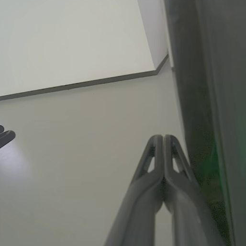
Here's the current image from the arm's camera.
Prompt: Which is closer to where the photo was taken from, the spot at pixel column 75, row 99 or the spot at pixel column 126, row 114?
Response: Going with the spot at pixel column 126, row 114.

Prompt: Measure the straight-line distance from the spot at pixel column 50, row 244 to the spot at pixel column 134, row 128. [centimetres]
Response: About 59.3 centimetres, straight-line.

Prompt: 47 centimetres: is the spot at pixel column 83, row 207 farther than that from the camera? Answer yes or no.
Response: Yes.

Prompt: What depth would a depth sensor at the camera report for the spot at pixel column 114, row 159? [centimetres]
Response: Approximately 94.7 centimetres.

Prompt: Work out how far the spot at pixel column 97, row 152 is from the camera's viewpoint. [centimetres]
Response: 103.8 centimetres or so.

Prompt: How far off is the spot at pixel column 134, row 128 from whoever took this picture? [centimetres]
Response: Maybe 112.6 centimetres.

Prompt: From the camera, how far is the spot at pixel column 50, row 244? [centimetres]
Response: It's about 67.5 centimetres away.

